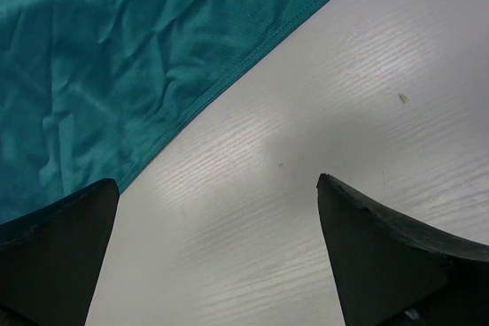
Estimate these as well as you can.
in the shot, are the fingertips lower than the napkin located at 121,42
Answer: yes
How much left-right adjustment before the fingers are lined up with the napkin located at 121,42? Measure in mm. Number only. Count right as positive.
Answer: -84
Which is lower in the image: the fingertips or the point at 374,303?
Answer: the point at 374,303
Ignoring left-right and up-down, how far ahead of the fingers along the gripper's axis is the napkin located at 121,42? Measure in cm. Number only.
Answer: 17.1
